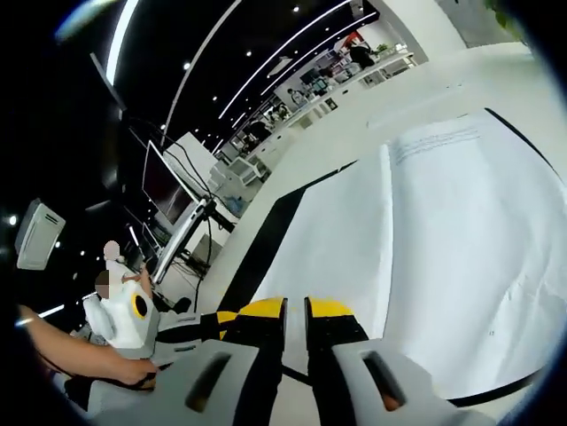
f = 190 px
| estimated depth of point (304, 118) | 2769 millimeters |
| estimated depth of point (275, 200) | 478 millimeters |
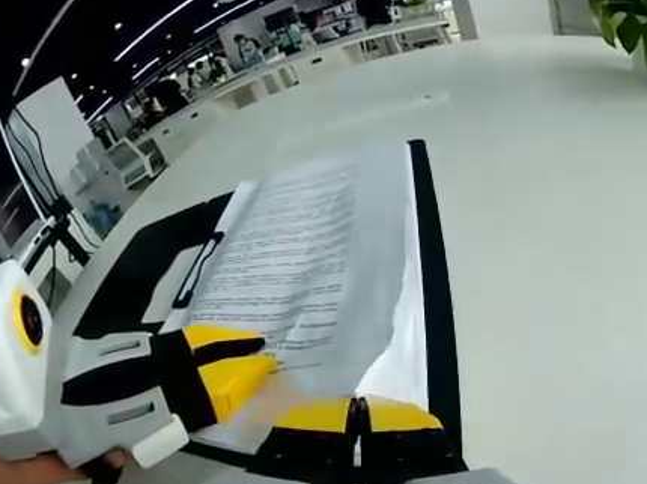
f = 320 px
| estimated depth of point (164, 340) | 165 millimeters |
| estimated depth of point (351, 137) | 409 millimeters |
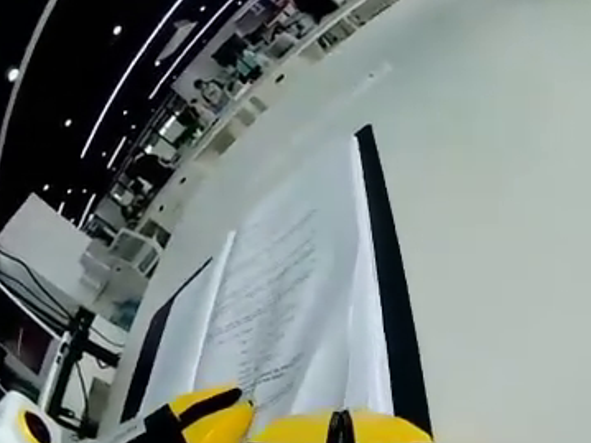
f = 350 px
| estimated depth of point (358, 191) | 261 millimeters |
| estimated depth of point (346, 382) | 146 millimeters |
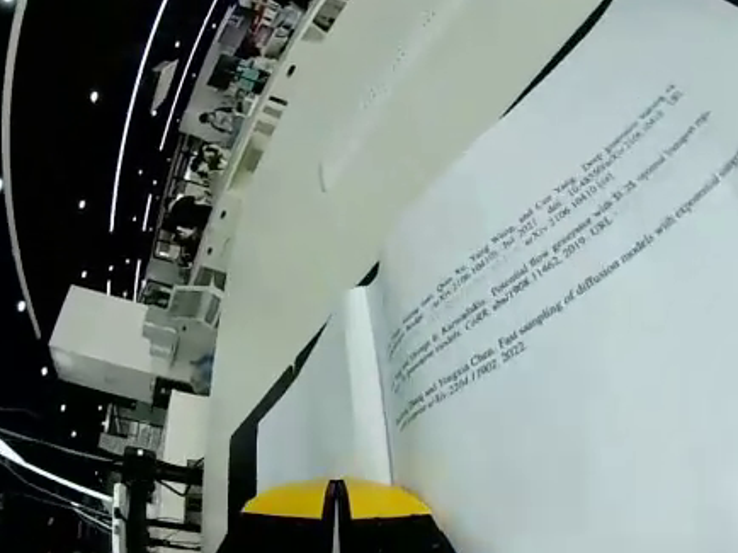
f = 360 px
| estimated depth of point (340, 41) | 486 millimeters |
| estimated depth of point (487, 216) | 105 millimeters |
